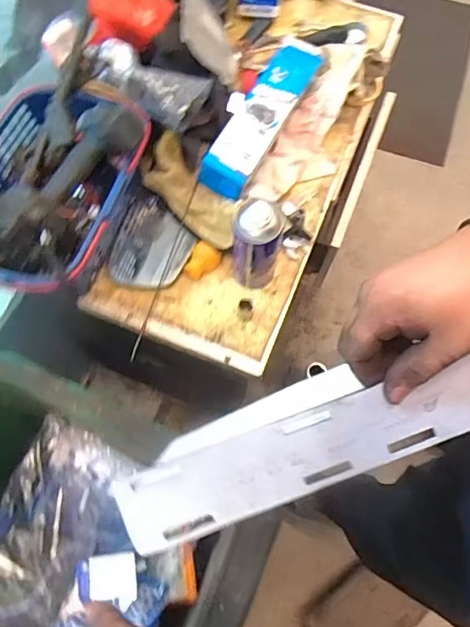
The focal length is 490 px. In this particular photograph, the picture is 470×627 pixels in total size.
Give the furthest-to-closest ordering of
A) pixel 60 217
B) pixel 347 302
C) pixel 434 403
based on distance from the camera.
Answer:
pixel 347 302
pixel 60 217
pixel 434 403

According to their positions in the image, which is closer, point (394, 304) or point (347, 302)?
point (394, 304)

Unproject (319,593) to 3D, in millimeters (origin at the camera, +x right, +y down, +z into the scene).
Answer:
(202, 658, 1226)

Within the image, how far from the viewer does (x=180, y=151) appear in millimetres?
704

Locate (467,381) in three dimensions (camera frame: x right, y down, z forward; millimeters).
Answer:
(167, 48, 355)

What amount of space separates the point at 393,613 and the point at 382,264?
0.89m

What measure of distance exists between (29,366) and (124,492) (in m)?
0.39

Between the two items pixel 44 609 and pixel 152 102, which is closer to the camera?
pixel 152 102

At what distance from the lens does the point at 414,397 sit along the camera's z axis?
35.6cm

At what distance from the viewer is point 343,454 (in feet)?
1.19

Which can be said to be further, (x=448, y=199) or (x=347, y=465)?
(x=448, y=199)

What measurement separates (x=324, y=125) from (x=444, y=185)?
97.0cm

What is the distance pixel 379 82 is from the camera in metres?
0.83

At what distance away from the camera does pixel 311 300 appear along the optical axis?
1.46 metres

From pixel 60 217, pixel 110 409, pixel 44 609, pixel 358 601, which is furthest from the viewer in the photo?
pixel 358 601

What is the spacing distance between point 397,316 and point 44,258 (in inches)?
18.34

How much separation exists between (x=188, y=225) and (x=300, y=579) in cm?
94.3

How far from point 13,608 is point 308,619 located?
2.362 feet

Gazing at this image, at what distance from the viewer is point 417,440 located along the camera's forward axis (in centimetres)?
36.0

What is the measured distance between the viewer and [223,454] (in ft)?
1.20

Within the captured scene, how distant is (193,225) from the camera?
0.74m

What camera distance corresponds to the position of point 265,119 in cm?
71.0

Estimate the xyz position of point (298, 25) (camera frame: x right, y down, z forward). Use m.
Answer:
(0.124, -0.558, 0.889)
